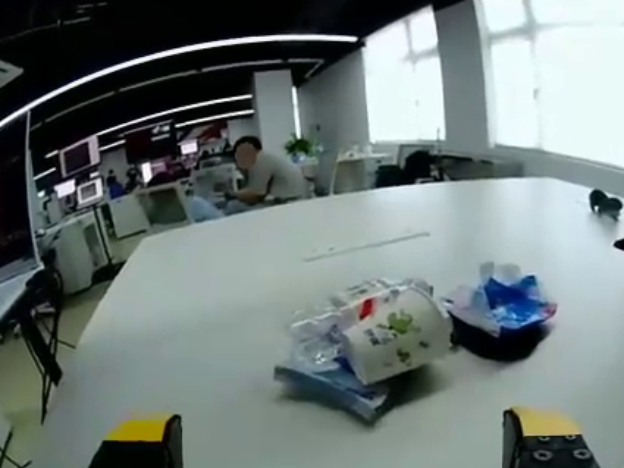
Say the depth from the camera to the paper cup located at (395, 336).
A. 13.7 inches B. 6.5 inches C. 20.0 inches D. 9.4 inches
D. 9.4 inches
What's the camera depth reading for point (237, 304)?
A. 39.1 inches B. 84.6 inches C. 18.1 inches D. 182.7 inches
C. 18.1 inches
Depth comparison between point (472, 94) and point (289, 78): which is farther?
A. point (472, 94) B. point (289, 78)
B. point (289, 78)
